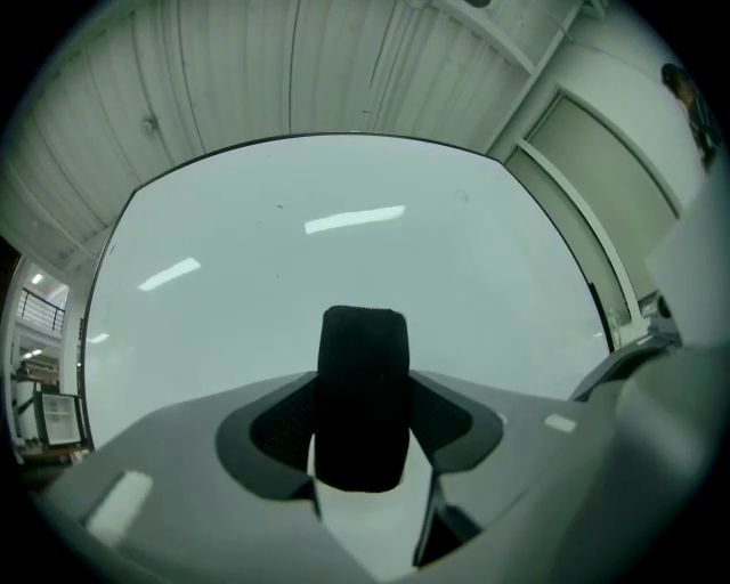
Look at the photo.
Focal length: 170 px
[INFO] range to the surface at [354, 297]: 0.162 meters
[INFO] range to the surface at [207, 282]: 0.141 meters
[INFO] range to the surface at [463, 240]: 0.221 meters
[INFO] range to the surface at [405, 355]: 0.097 meters
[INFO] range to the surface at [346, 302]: 0.159 meters
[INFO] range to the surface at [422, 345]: 0.155 meters
